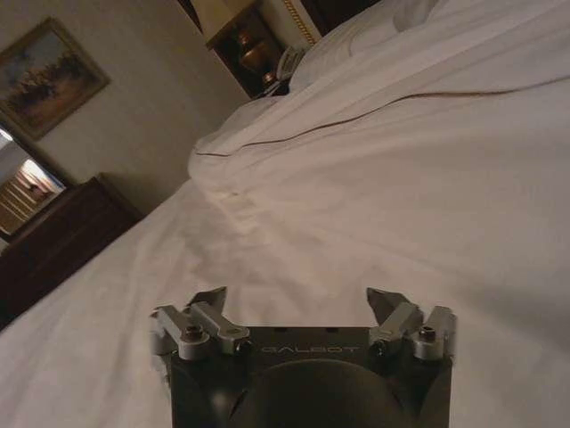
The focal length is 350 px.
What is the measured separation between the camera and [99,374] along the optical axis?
1.830 feet

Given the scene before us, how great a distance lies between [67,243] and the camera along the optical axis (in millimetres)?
2624

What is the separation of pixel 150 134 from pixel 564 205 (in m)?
3.31

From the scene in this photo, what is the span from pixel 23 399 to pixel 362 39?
1.27 meters

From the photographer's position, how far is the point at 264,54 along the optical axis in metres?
2.11

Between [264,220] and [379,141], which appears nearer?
[379,141]

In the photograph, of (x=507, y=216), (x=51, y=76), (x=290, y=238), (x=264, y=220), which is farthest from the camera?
(x=51, y=76)

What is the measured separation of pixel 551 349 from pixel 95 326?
2.589 ft

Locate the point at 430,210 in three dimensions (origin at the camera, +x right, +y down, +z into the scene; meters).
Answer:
(0.115, -0.004, 0.266)

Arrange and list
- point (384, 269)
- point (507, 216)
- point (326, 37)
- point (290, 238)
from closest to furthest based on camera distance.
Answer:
point (507, 216)
point (384, 269)
point (290, 238)
point (326, 37)

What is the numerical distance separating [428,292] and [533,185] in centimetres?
10.4

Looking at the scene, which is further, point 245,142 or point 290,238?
point 245,142

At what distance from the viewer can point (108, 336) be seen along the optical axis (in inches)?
25.53

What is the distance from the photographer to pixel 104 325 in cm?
70.4

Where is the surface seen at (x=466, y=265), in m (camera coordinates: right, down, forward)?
(0.126, 0.033, 0.235)

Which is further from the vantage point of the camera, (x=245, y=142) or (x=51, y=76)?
(x=51, y=76)

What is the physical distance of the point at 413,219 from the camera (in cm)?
27.6

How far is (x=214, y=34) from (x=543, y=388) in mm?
2192

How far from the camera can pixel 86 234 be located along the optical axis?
2664 millimetres

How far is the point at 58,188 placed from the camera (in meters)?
2.91

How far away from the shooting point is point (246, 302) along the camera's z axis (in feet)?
1.54

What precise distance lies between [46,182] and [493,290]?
3.39m

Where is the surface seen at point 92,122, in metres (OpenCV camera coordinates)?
(-1.608, -0.799, 2.943)
